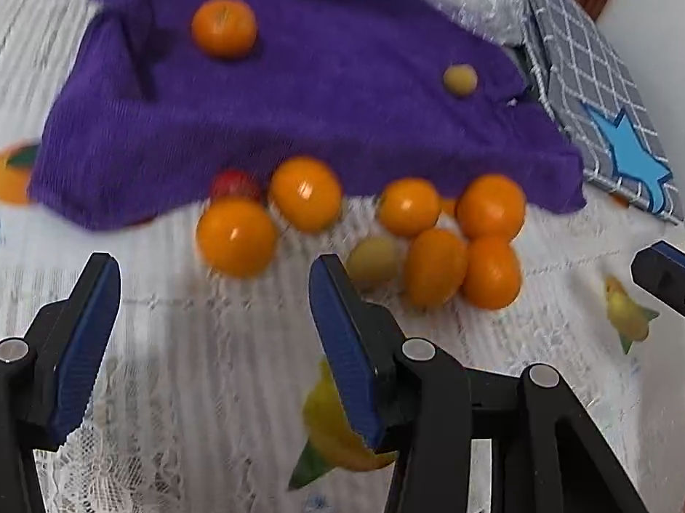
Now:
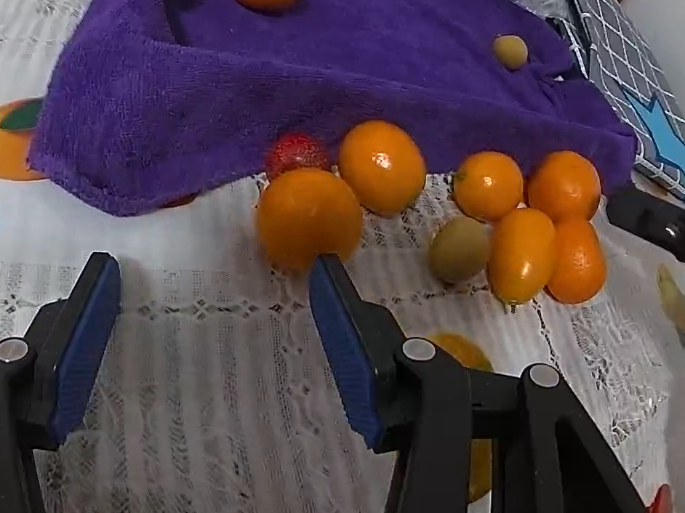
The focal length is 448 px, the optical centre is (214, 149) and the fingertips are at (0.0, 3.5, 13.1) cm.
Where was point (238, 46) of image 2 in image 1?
[196, 95]
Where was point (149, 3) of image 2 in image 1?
[119, 67]
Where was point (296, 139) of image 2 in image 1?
[233, 173]
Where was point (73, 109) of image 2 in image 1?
[60, 154]
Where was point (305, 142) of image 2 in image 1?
[239, 176]
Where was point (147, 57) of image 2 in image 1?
[116, 112]
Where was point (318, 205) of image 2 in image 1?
[238, 229]
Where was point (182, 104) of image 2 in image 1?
[141, 150]
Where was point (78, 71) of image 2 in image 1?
[64, 124]
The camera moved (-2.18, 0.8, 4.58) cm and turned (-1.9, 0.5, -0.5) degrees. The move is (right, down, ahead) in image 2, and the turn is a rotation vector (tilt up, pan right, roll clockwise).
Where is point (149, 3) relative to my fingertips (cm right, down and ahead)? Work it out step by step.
Match in image 1: (119, 67)
Lens distortion: small
With the camera's turn undone = (119, 67) rotated by (1.9, -0.5, 0.5) degrees = (115, 51)
Disparity in y = 51 − 3 = 48 px
Pixels from centre = 51 − 149 = -98 px
Depth = (focal length × move down − pixels from centre × move ahead) / disparity = (448 × 0.8 − (-98) × 4.58) / 48 = (358.4 − (-448.84)) / 48 = 807.24 / 48 = 16.8 cm
Right of the camera ≈ -2.5 cm
Down from the camera ≈ -5.8 cm
From the fingertips = (right, down, depth) − fingertips = (-2.5, -5.8, 16.8) − (0.0, 3.5, 13.1) = (-2.5, -9.3, 3.7) cm
Between the fingers? no
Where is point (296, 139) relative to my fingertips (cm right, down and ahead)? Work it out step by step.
Match in image 1: (233, 173)
Lens distortion: small
With the camera's turn undone = (233, 173) rotated by (1.9, -0.5, 0.5) degrees = (229, 158)
Disparity in x = 229 − 296 = -67 px
Pixels from centre = 229 − 214 = 15 px
Depth = (focal length × move right − pixels from centre × move ahead) / disparity = (448 × (-2.18) − 15 × 4.58) / (-67) = (-976.64 − 68.7) / (-67) = -1045.34 / (-67) = 15.6 cm
Right of the camera = (x − centre x) × depth / focal length = (296 − 214) × 15.6 / 448 = 2.9 cm
Down from the camera = (y − centre y) × depth / focal length = (139 − 149) × 15.6 / 448 = -0.3 cm
From the fingertips = (right, down, depth) − fingertips = (2.9, -0.3, 15.6) − (0.0, 3.5, 13.1) = (2.9, -3.8, 2.5) cm
Between the fingers? no
